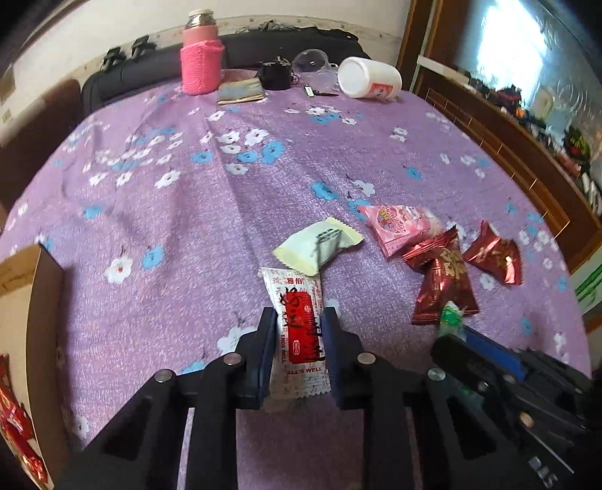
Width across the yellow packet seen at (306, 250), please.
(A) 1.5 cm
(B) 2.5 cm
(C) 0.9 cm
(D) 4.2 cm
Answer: B
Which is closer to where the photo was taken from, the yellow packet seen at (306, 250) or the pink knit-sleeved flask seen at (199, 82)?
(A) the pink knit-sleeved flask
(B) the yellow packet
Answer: B
